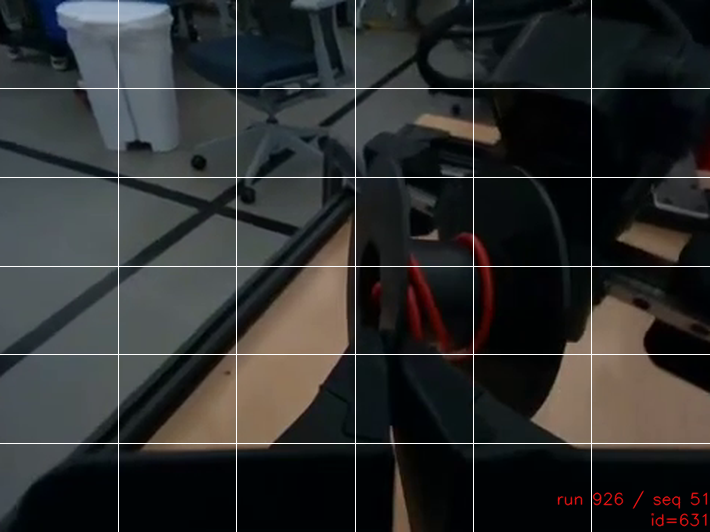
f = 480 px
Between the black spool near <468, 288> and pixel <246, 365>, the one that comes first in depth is the black spool near <468, 288>.
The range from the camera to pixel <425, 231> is 26 centimetres.
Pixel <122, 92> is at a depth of 215 centimetres.
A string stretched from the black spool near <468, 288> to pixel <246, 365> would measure 24 centimetres.
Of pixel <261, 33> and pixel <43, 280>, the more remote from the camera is pixel <261, 33>.
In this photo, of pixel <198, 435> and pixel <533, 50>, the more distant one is pixel <198, 435>.
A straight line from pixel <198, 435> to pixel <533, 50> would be 26 centimetres long.
